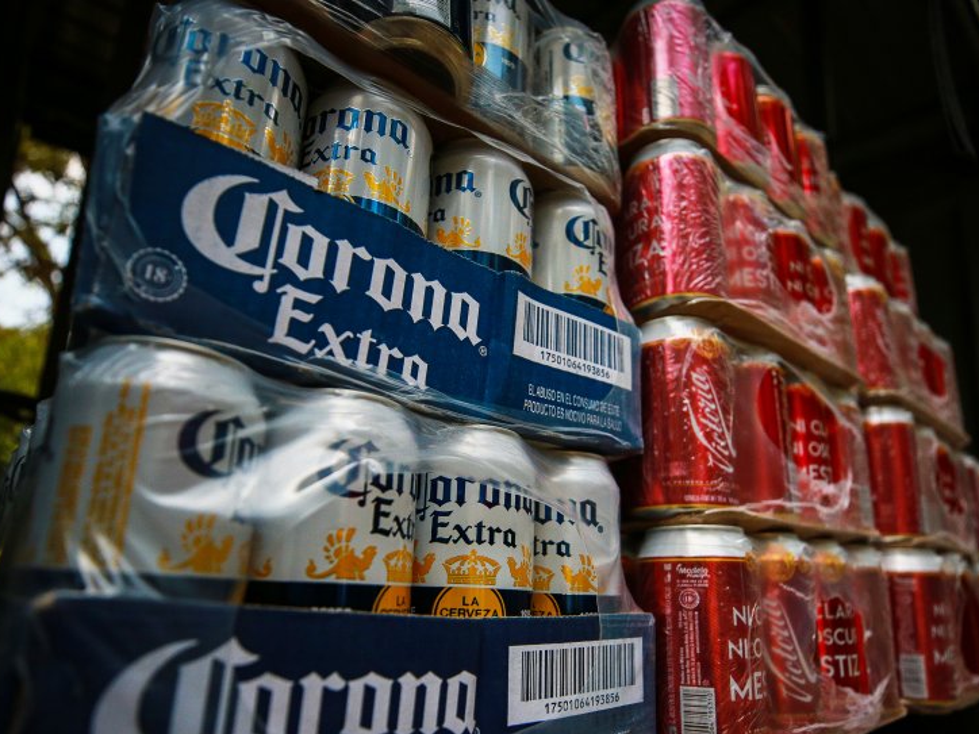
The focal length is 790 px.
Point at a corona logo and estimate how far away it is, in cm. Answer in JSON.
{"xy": [265, 706], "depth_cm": 26.1}
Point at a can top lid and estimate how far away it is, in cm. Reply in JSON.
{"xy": [172, 346], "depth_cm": 27.0}
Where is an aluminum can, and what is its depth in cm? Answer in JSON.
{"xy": [148, 471], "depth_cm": 25.4}
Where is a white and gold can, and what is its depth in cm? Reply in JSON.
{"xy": [475, 525], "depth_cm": 32.9}
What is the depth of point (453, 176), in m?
0.386
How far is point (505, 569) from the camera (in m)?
0.333
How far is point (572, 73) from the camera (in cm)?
47.3
